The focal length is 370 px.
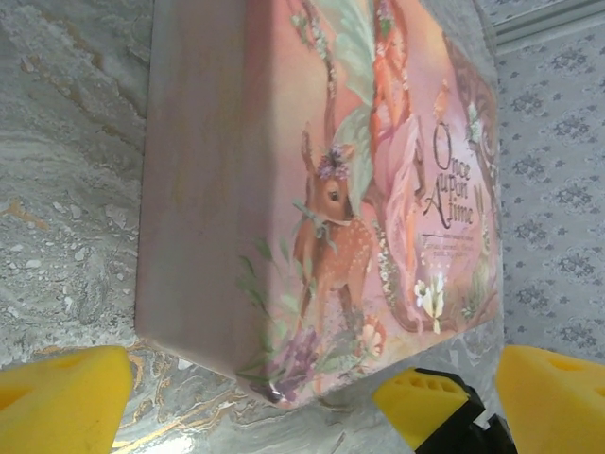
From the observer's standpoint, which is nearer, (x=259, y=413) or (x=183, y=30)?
(x=183, y=30)

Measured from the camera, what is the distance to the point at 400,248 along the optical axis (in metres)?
0.169

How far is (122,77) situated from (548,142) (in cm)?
70.1

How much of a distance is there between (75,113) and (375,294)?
0.140 m

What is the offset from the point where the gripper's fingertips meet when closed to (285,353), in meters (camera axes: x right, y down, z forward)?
(-0.008, 0.002, 0.018)

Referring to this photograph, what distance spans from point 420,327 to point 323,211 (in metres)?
0.092

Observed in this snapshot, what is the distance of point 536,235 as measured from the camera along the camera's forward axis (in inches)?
25.59

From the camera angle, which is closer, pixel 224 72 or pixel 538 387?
pixel 538 387

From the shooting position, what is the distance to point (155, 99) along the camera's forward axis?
16.1 cm

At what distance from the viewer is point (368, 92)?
0.491 feet

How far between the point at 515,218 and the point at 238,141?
0.687 meters

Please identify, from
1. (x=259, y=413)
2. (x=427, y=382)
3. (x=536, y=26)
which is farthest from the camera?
(x=536, y=26)

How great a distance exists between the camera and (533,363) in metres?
0.079

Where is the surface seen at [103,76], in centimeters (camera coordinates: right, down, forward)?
(-8.5, -6.3, 15.4)

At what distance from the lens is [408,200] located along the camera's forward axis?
175mm

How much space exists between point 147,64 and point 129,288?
0.102m

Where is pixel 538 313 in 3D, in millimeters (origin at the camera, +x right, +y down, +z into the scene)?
(405, 151, 644)

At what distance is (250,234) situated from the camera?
109mm

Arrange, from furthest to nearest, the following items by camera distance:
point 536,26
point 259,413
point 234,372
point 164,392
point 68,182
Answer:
point 536,26, point 259,413, point 164,392, point 68,182, point 234,372

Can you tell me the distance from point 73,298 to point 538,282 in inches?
27.96

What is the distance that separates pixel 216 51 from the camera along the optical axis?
0.126 metres

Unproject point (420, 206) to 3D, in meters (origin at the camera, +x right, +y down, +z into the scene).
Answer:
(0.056, -0.010, 0.185)

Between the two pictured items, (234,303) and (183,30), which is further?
(183,30)

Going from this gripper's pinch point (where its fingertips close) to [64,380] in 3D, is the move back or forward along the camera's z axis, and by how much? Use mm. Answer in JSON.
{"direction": "back", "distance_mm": 21}

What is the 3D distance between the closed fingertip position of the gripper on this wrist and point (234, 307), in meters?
0.032

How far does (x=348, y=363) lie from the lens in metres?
0.135

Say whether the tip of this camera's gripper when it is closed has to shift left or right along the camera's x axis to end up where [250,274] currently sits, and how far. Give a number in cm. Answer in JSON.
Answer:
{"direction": "left", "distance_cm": 1.8}
